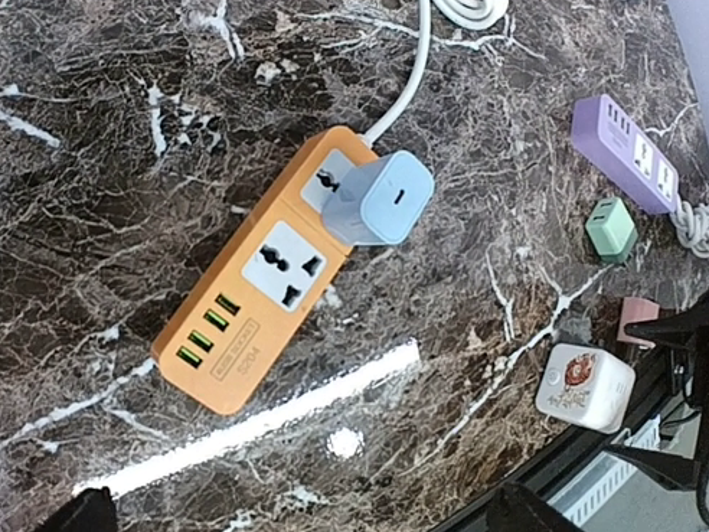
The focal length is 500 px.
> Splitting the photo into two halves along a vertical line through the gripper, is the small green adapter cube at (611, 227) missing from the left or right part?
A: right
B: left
B
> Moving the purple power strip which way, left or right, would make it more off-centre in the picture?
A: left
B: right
B
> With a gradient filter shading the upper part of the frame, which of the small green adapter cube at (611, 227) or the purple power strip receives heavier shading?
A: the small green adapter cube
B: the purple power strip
B
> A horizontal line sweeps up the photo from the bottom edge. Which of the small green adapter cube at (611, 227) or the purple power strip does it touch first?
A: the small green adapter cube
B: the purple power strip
A
